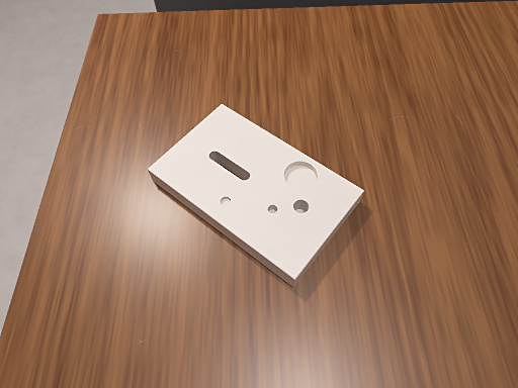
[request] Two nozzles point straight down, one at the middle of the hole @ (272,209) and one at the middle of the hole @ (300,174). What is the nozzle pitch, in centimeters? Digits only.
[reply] 3.6
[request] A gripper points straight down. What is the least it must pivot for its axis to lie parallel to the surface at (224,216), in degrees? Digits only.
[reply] 89
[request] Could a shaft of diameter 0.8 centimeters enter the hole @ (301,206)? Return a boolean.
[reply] True
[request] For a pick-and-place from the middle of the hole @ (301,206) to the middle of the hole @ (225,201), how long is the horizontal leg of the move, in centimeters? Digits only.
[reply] 5.5
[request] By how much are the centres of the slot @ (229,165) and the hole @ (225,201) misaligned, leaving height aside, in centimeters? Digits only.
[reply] 3.2
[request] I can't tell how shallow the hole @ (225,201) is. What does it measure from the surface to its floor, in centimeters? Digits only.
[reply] 0.3
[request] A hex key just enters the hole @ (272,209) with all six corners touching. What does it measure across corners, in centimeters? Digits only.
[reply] 0.7
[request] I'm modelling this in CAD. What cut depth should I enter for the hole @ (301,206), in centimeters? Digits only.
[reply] 1.5
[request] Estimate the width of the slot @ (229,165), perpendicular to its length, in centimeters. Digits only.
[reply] 0.9
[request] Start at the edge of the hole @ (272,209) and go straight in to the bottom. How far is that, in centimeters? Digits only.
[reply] 0.7
